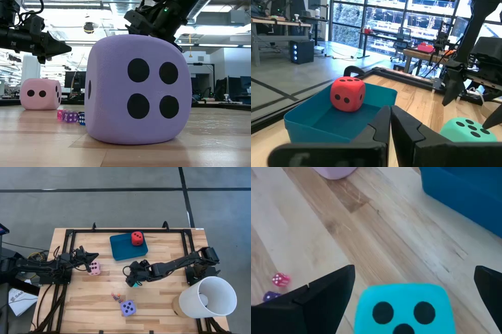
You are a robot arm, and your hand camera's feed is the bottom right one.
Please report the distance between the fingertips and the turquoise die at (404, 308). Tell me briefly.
The turquoise die at (404, 308) is located 0.04 meters from the end effector's fingertips.
